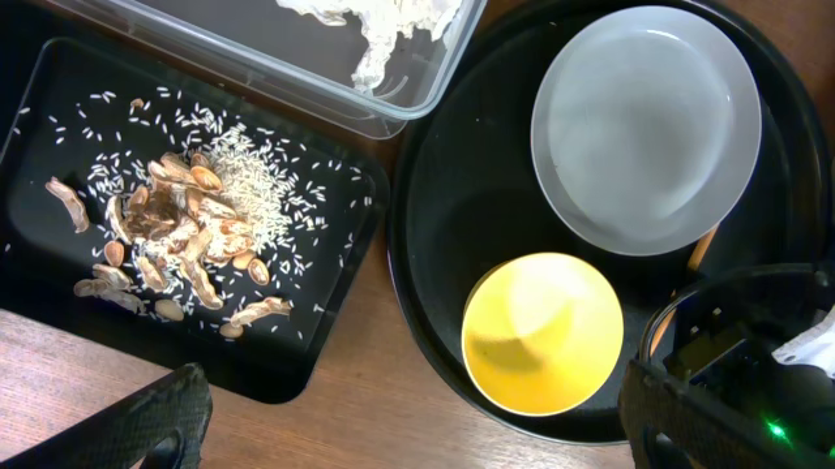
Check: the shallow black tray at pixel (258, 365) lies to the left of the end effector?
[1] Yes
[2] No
1
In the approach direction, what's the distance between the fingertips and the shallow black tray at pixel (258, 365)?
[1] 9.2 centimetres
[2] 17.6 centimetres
2
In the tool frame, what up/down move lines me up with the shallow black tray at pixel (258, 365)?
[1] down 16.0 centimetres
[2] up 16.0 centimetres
1
